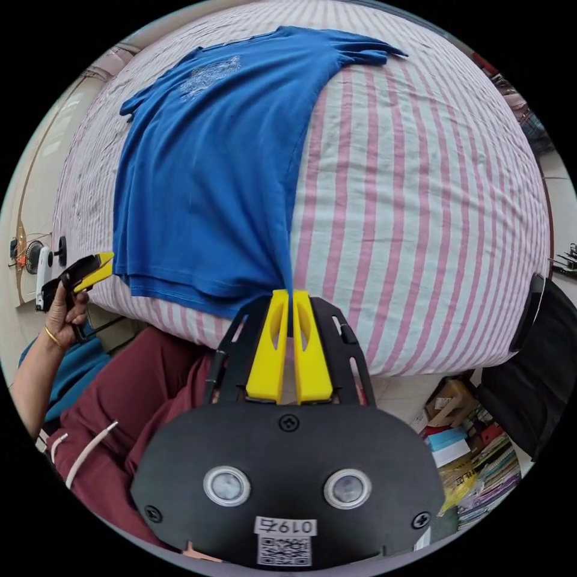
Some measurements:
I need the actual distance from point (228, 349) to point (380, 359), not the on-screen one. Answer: roughly 23.2 centimetres
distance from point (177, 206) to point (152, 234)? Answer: roughly 7.2 centimetres
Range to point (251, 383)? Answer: roughly 6.1 centimetres
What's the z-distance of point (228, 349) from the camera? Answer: roughly 7.4 centimetres
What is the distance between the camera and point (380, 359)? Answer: roughly 22.0 centimetres
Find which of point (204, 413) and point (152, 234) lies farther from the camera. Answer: point (152, 234)
